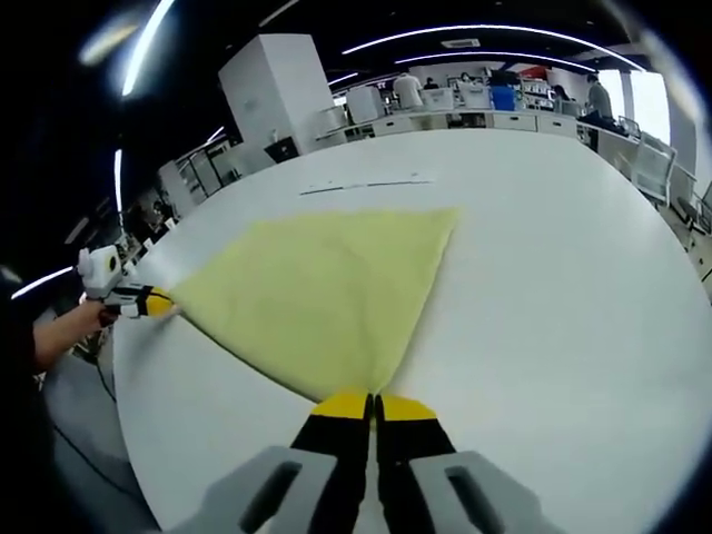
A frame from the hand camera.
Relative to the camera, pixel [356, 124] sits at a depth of 2.03 m.
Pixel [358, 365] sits 0.14 m from the camera.
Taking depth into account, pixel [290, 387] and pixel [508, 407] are 0.14 m apart.
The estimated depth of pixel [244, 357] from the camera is 0.17 m.
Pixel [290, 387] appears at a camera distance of 0.14 m.
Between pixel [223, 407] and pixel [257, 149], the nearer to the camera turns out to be pixel [223, 407].
